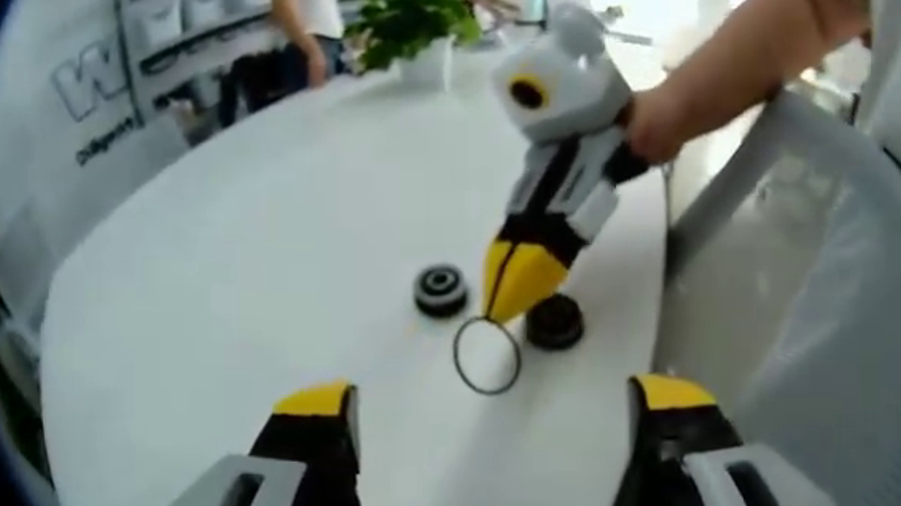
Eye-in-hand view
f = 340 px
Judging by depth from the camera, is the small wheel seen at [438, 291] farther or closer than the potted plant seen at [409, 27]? closer
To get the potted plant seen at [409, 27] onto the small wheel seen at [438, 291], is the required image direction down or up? down
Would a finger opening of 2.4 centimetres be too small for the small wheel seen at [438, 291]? yes
